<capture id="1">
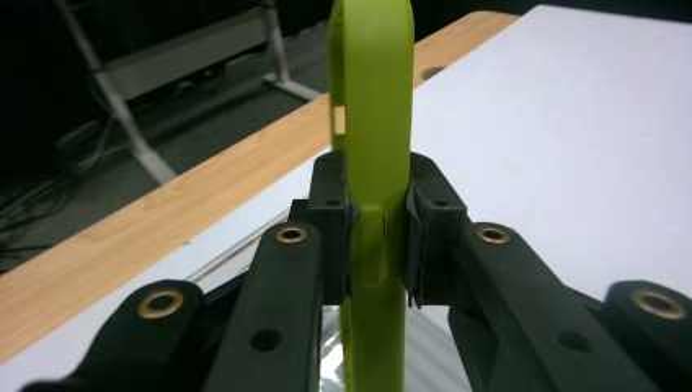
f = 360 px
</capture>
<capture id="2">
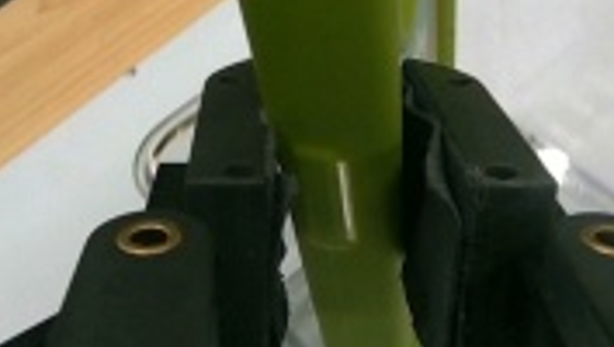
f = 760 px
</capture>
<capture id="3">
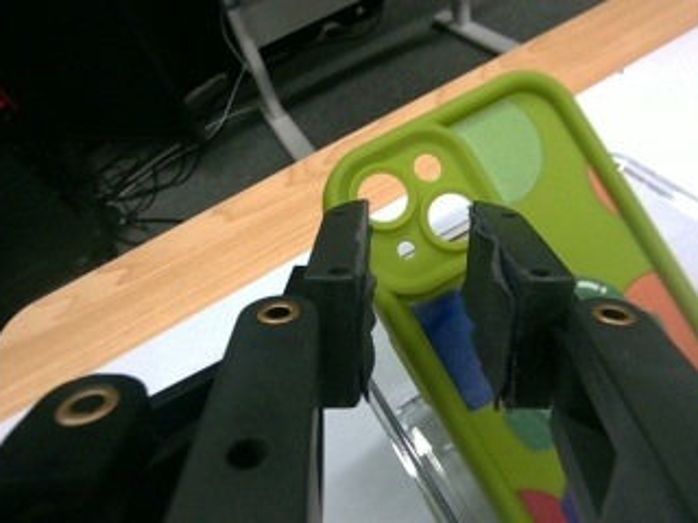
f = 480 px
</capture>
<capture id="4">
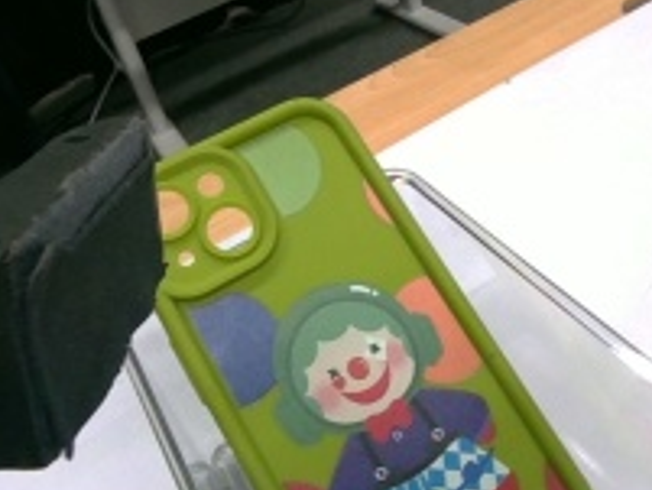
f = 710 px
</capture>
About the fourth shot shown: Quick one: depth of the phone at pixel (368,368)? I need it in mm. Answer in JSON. {"result_mm": 193}
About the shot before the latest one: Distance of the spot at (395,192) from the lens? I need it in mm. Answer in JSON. {"result_mm": 287}
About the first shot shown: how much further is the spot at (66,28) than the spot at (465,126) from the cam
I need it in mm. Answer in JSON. {"result_mm": 813}
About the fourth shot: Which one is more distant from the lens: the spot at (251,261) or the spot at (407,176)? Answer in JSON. {"result": "spot at (407,176)"}
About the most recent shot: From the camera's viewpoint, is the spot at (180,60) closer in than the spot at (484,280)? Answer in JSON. {"result": false}
